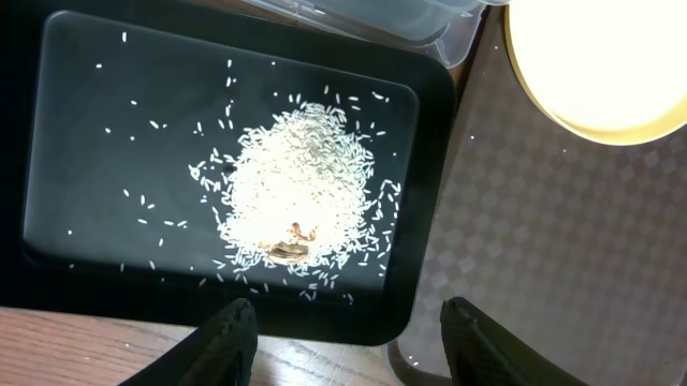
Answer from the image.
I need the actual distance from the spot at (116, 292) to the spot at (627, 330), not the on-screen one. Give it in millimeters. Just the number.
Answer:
399
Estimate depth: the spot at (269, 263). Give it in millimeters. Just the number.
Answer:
249
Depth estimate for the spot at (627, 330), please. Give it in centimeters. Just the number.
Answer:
29.4
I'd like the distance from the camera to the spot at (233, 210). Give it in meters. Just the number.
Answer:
0.240
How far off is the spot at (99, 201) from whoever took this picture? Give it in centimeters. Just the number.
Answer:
22.9
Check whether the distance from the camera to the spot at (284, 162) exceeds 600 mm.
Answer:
Nope.
